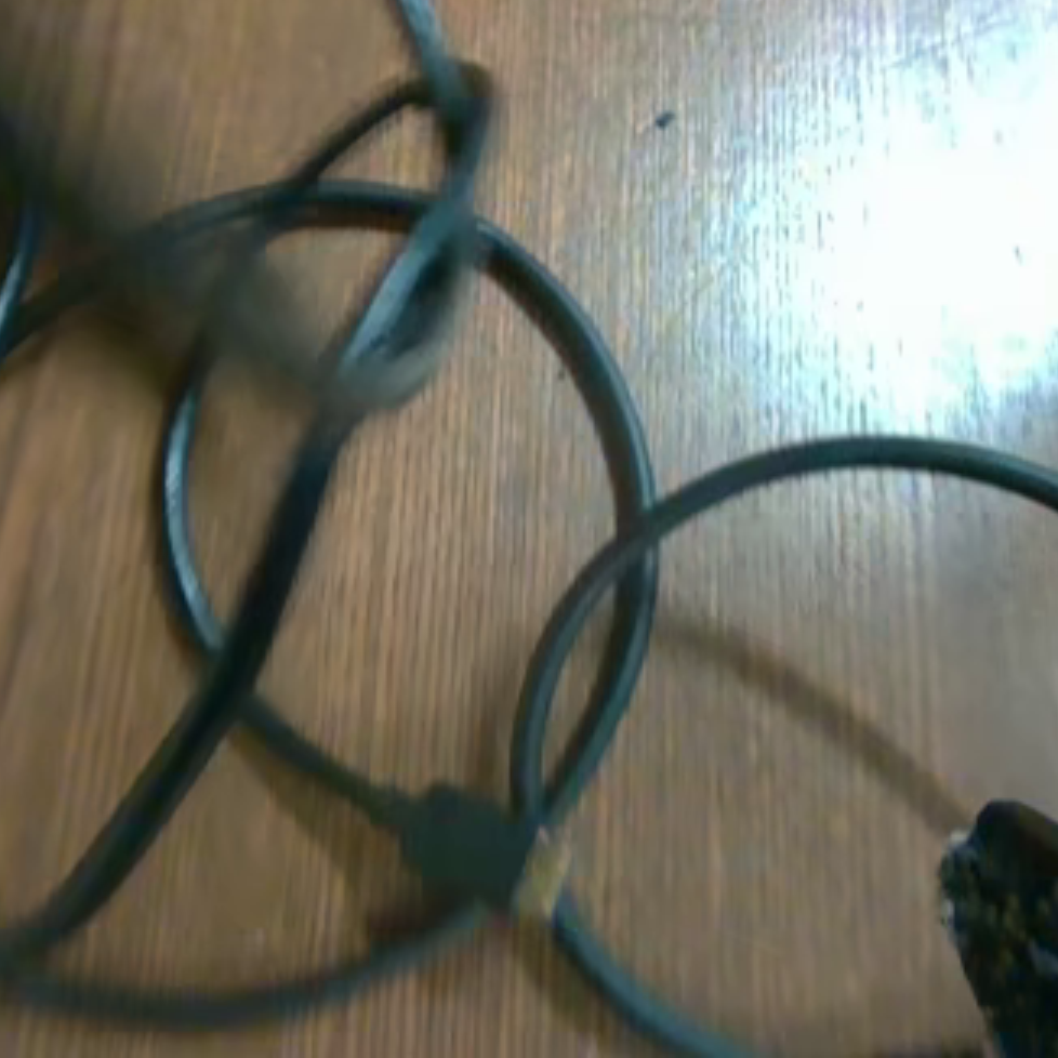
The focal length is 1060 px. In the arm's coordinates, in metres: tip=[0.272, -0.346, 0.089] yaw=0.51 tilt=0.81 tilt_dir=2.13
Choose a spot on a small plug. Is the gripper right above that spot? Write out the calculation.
Small plug: pixel (485, 858)
Spot straight below the gripper: (501, 854)
Gap right in the picture: about -0.004 m
Gap up in the picture: about 0.000 m
Picture right, in the arm's axes = (cos(yaw), sin(yaw)) = (cos(0.51), sin(0.51)) = (0.873, 0.488)
Picture up, in the arm's axes = (-sin(yaw), cos(yaw)) = (-0.488, 0.873)
Move = gap right * picture right + gap up * picture up = -0.004 * (0.873, 0.488) + 0.000 * (-0.488, 0.873) = (-0.003, -0.002) m
New position = tip + move = (0.272, -0.346) + (-0.003, -0.002) = (0.269, -0.348) m
Length of the move = sqrt((-0.003)^2 + (-0.002)^2) = 0.004 m
Lined up (within 0.02 m)? 0.004 < 0.02, so yes
